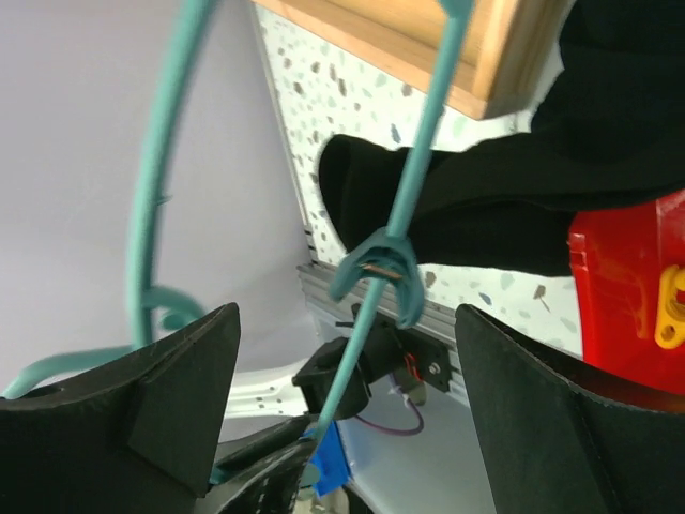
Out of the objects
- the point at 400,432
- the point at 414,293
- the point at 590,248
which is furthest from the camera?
the point at 400,432

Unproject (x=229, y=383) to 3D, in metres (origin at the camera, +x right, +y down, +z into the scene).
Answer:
(-0.039, 0.039, 0.135)

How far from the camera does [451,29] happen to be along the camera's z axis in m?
0.12

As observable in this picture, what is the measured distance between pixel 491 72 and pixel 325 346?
1.235ft

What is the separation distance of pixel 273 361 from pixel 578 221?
2.238 feet

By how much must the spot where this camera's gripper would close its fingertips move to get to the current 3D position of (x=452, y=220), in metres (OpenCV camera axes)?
(0.050, -0.039, 0.051)

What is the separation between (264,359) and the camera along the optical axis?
2.644 feet

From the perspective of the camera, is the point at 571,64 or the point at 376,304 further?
the point at 571,64

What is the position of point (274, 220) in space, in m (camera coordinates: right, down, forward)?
(-0.138, -0.079, 0.762)

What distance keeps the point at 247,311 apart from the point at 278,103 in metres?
0.36

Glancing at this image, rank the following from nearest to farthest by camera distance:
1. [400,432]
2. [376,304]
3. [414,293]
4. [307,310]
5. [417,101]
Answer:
1. [414,293]
2. [376,304]
3. [417,101]
4. [400,432]
5. [307,310]

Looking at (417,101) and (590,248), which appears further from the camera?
(417,101)

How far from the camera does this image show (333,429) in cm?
95.2

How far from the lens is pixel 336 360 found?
1.653ft

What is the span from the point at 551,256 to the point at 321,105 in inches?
15.69

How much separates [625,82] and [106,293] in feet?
2.23

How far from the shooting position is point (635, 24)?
223 millimetres

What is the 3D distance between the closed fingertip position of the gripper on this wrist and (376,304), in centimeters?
3.4

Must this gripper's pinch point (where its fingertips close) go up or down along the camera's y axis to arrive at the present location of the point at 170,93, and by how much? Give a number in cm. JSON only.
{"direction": "up", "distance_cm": 5.7}

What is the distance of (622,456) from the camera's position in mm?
58

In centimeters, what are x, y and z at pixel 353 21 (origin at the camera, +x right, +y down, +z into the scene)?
(0.3, -22.8, 39.4)

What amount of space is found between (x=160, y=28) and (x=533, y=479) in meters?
0.73

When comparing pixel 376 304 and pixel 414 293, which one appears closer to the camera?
pixel 414 293

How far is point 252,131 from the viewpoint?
0.71 metres

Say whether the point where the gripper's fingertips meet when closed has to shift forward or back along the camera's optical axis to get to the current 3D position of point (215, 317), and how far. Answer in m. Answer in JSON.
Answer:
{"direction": "back", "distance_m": 0.022}

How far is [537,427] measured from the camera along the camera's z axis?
8.4 cm

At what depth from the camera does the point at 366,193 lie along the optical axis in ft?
0.57
